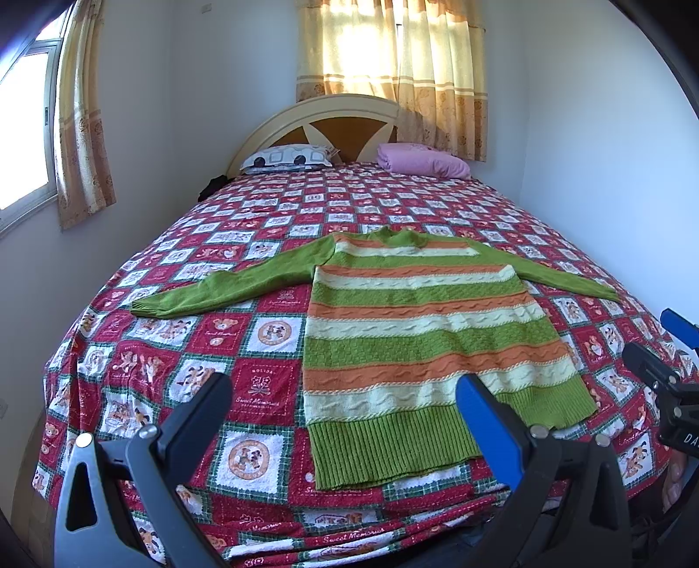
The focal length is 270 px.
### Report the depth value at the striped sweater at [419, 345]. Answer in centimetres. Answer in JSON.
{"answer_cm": 35}

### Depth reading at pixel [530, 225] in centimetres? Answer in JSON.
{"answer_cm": 79}

